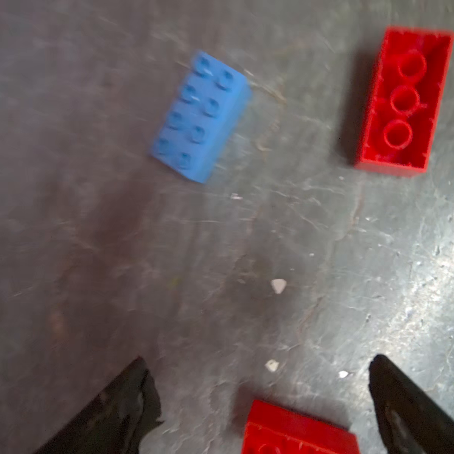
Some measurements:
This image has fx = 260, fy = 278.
Looking at a see-through print of this image from the printed side, is the red lego brick at (412,63) to the right or left of the studs-up blue brick at (213,97)?
Answer:
Right.
If the photo were cut vertically halfway between the red lego brick at (412,63) and the studs-up blue brick at (213,97), would the red lego brick at (412,63) be on the left or right piece?
Answer:
Right.
